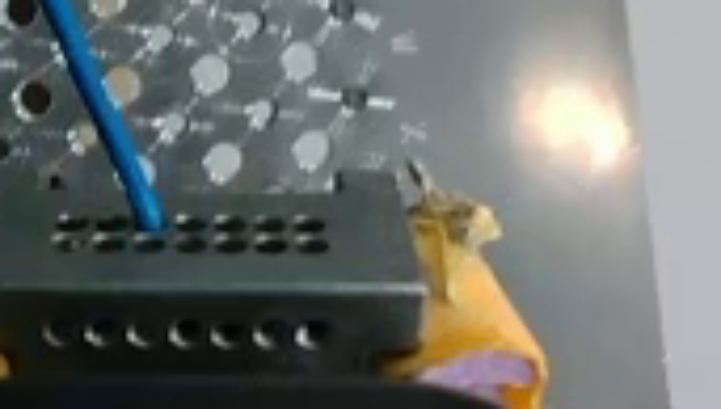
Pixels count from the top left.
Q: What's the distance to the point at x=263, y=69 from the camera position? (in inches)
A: 11.0 in
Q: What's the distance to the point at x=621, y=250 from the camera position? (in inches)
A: 11.7 in
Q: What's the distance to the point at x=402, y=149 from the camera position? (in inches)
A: 11.3 in
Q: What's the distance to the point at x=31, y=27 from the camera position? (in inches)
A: 10.6 in
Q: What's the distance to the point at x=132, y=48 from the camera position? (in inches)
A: 10.8 in
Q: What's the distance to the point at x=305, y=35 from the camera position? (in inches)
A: 11.0 in
